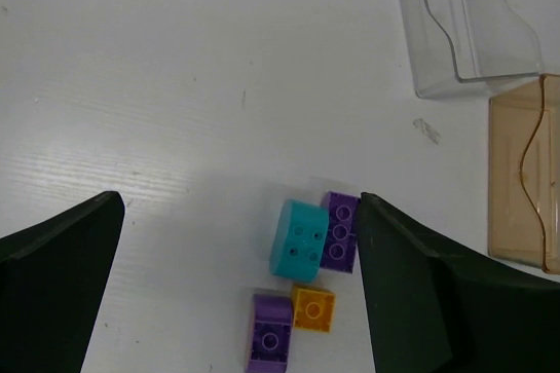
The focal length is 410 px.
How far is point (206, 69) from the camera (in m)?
0.356
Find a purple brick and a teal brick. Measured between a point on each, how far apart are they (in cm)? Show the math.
Purple brick: pixel (273, 310), depth ≈ 32.1 cm
Teal brick: pixel (297, 251), depth ≈ 30.9 cm
Gap in the image plane ≈ 5.3 cm
Depth gap = 32.1 - 30.9 = 1.2 cm
Distance = √(gap in the image plane² + depth gap²) = √(5.3² + 1.2²) = 5.4 cm
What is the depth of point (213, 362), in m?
0.330
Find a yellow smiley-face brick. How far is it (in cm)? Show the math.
Pixel: (312, 303)
Edge pixels: (307, 328), (314, 288)
Size in the image = √((314 - 307)² + (328 - 288)²) = 41 px
Physical size ≈ 3.4 cm
Distance = focal length · physical size / size in the image = 410 · 3.4 / 41 = 34.0 cm
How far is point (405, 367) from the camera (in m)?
0.097
